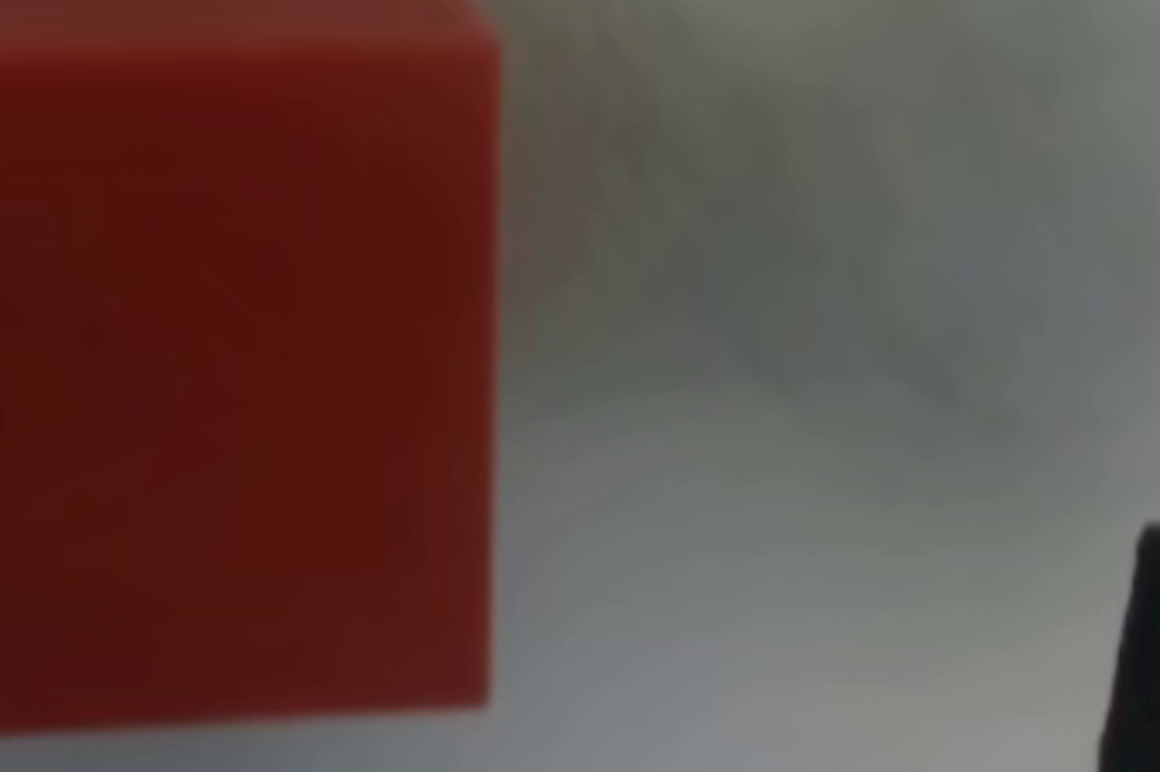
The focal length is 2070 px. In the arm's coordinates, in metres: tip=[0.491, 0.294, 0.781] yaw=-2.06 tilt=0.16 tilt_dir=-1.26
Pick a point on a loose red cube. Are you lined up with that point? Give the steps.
Loose red cube: pixel (114, 320)
Where the gripper would land: (357, 599)
Error right in the image ≈ -0.014 m
Error up in the image ≈ 0.020 m
Image right, in the arm's axes = (cos(yaw), sin(yaw)) = (cos(-2.06), sin(-2.06)) = (-0.470, -0.883)
Image up, in the arm's axes = (-sin(yaw), cos(yaw)) = (0.883, -0.470)
Move = error right * image right + error up * image up = -0.014 * (-0.470, -0.883) + 0.020 * (0.883, -0.470) = (0.024, 0.003) m
Target = tip + move = (0.491, 0.294) + (0.024, 0.003) = (0.515, 0.297) m
Distance to move = sqrt(0.024^2 + 0.003^2) = 0.024 m
Lined up (within 0.02 m)? 0.024 >= 0.02, so no
